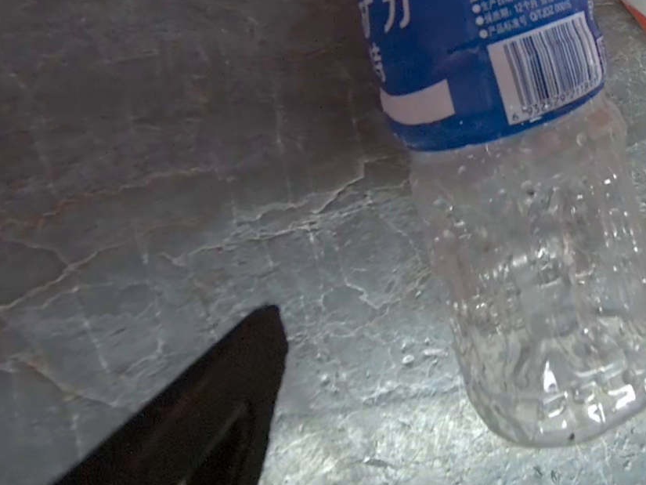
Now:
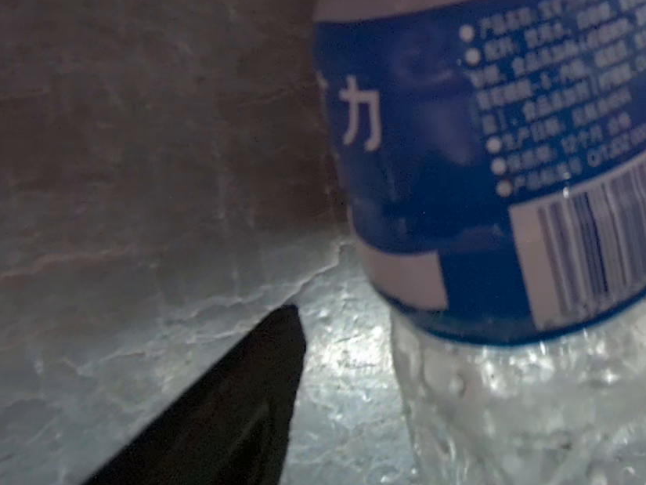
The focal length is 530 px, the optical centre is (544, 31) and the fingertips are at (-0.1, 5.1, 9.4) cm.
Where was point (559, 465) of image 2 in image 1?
[532, 227]
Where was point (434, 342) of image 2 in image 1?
[444, 157]
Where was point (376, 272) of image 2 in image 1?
[406, 109]
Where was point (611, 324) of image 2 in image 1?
[554, 127]
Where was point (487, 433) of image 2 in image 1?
[484, 204]
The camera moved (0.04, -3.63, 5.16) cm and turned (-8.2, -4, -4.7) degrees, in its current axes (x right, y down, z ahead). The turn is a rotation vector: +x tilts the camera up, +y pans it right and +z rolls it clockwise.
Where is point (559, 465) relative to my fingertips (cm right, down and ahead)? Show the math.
In image 1: (532, 227)
Lens distortion: small
Corrected for the turn = (532, 227) rotated by (8.2, 4, 4.7) degrees = (556, 145)
Parallax in y = 145 - 465 = -320 px
Pixels from centre = 145 - 31 = 114 px
Depth = (focal length · move down - pixels from centre · move ahead) / parallax = (530 · (-3.63) - 114 · 5.16) / (-320) = (-1923.9 - 588.24) / (-320) = -2512.14 / (-320) = 7.9 cm
Right of the camera ≈ 0.2 cm
Down from the camera ≈ 6.0 cm
Offset = (right, down, depth) - fingertips = (0.2, 6.0, 7.9) - (-0.1, 5.1, 9.4) = (0.3, 0.9, -1.5) cm
If I closed now, would that point be between the fingertips? yes
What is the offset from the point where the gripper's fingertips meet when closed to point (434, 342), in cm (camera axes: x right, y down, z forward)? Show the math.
In image 1: (444, 157)
Lens distortion: small
Corrected for the turn = (444, 157) rotated by (8.2, 4, 4.7) degrees = (477, 71)
Parallax in y = 71 - 342 = -271 px
Pixels from centre = 71 - 31 = 40 px
Depth = (focal length · move down - pixels from centre · move ahead) / parallax = (530 · (-3.63) - 40 · 5.16) / (-271) = (-1923.9 - 206.4) / (-271) = -2130.3 / (-271) = 7.9 cm
Right of the camera ≈ -1.6 cm
Down from the camera ≈ 4.3 cm
Offset = (right, down, depth) - fingertips = (-1.6, 4.3, 7.9) - (-0.1, 5.1, 9.4) = (-1.5, -0.8, -1.5) cm
If I closed now, would that point be between the fingertips? maybe
